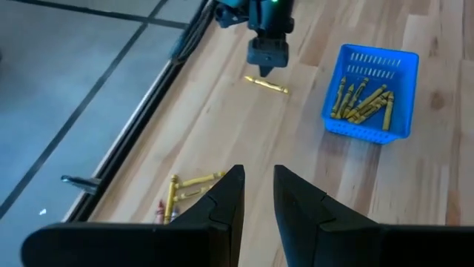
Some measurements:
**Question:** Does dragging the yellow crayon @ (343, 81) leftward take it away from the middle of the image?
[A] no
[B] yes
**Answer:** A

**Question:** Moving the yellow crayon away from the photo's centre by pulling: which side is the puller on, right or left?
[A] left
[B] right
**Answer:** B

